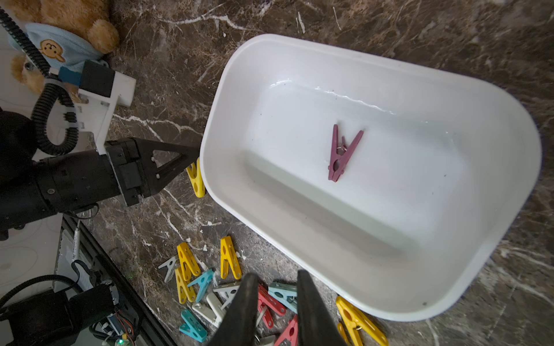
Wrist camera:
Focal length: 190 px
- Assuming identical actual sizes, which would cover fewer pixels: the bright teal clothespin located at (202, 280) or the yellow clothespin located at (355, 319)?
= the bright teal clothespin
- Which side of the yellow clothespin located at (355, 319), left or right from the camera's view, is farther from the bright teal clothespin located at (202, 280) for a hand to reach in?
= right
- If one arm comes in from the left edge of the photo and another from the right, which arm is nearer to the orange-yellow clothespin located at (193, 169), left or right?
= left
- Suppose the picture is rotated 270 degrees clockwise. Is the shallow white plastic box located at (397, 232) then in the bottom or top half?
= top
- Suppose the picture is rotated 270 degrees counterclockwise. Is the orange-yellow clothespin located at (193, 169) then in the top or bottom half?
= top
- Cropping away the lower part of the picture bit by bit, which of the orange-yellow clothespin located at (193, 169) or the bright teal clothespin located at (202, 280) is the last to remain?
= the orange-yellow clothespin
